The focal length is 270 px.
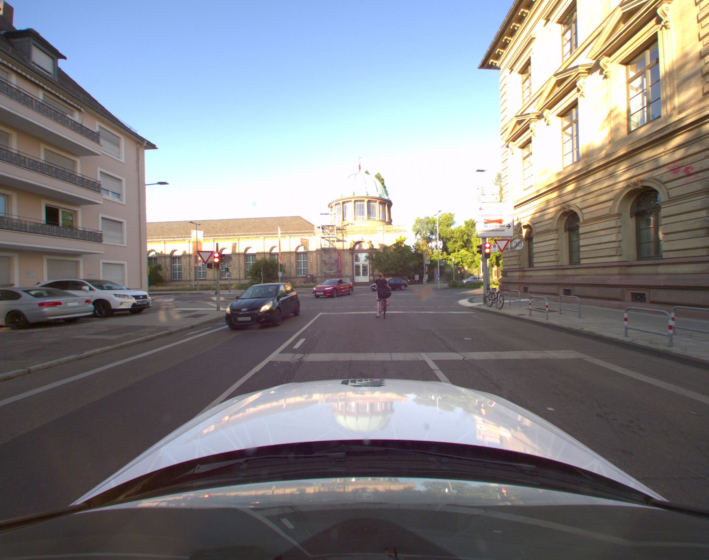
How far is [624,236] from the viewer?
10018 mm

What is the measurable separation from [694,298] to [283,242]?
48.4 meters

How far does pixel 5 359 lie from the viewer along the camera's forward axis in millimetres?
5566

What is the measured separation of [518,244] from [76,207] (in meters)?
23.6

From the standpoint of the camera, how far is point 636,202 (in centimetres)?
979

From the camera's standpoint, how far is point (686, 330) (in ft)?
20.3

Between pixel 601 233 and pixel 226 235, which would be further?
pixel 226 235

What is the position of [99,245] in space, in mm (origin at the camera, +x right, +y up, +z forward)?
(-13910, 1757, 14178)

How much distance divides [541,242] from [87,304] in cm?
2063

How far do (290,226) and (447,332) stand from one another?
4900 centimetres

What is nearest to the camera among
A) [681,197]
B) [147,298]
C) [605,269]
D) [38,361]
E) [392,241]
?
[38,361]

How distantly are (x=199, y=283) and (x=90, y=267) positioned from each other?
3869cm

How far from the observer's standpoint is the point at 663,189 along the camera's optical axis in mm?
8424

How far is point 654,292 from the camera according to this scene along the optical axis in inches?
340

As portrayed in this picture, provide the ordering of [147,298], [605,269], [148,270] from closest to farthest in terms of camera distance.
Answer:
[605,269]
[147,298]
[148,270]

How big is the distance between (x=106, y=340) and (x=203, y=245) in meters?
49.0

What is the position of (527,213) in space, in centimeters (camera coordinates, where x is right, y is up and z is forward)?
(964, 369, 1525)

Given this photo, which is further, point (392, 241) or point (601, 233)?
point (392, 241)

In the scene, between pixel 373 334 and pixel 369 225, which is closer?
pixel 373 334

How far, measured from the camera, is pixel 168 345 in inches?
266

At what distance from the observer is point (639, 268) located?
31.2 feet

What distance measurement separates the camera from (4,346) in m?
6.56

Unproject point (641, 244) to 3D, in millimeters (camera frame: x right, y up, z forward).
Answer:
(10430, 1254, 9811)
